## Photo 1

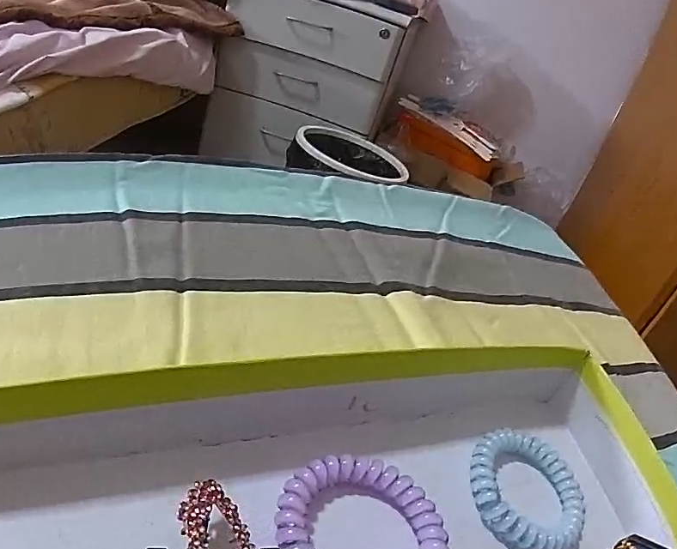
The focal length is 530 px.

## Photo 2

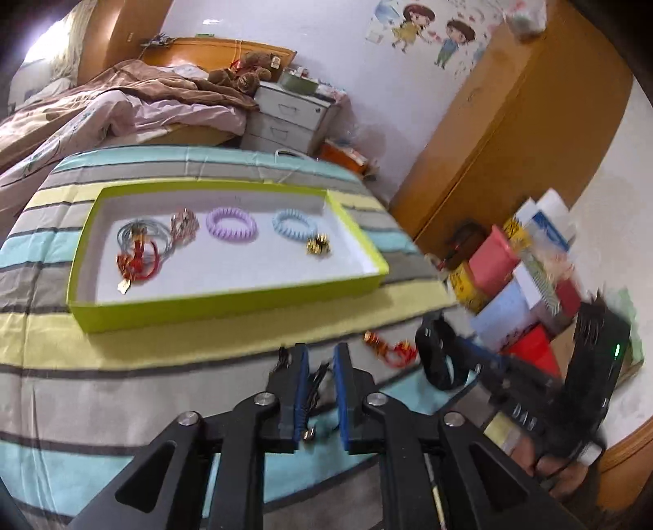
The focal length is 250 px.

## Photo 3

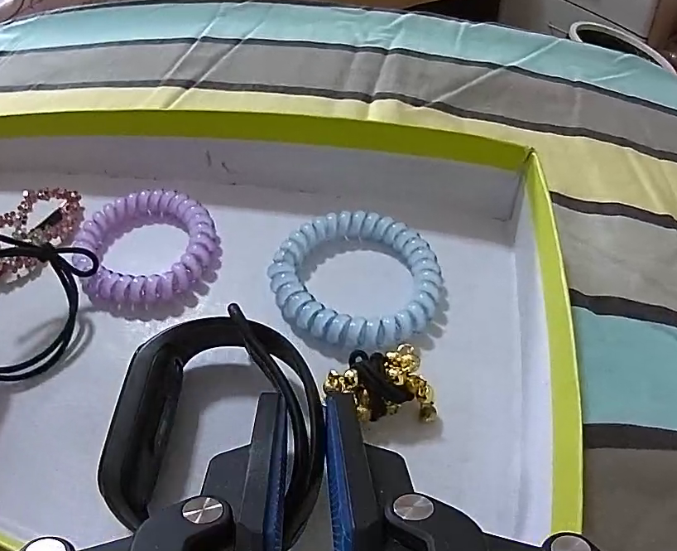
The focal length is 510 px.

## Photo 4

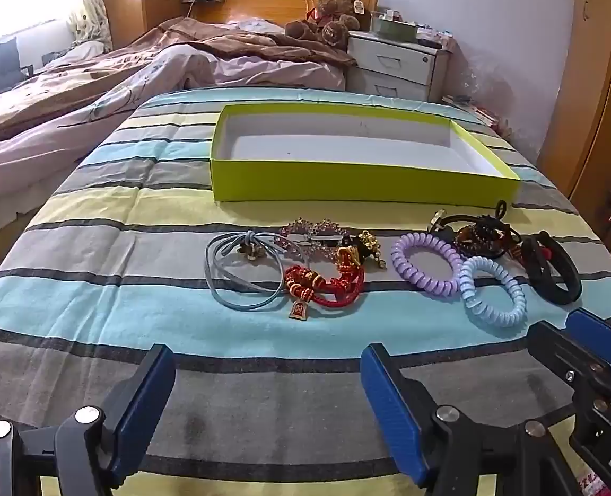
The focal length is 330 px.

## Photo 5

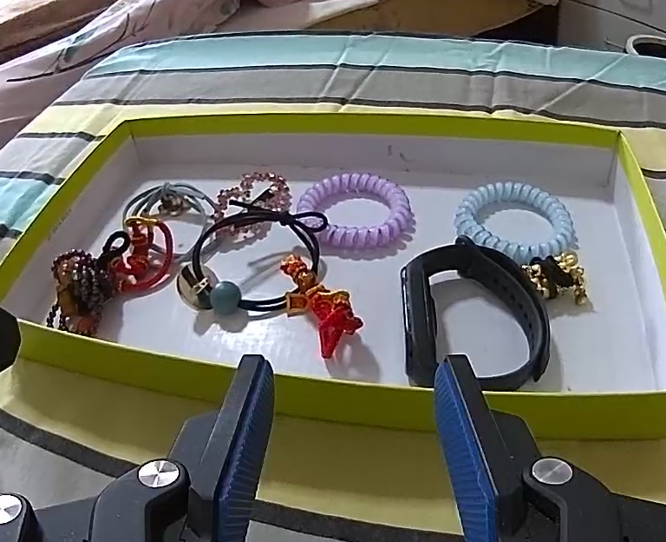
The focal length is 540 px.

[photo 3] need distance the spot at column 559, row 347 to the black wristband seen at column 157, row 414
Close to 104 mm.
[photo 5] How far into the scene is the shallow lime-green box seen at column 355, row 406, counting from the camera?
167 mm, roughly.
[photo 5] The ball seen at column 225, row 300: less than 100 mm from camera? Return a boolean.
false
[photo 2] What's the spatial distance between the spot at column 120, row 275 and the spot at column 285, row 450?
About 187 mm, straight-line.
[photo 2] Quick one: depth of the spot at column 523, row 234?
Maybe 693 mm.
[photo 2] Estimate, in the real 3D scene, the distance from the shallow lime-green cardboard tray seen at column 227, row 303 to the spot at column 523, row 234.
976 mm
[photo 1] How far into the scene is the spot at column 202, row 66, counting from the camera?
About 1051 mm.
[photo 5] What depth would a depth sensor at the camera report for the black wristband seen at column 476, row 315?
Close to 205 mm.
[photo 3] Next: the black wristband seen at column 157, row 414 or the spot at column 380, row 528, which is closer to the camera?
The spot at column 380, row 528, it seems.
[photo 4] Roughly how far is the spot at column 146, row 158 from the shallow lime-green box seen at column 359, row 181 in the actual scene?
199 mm or so.
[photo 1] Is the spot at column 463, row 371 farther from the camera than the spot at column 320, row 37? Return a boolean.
false
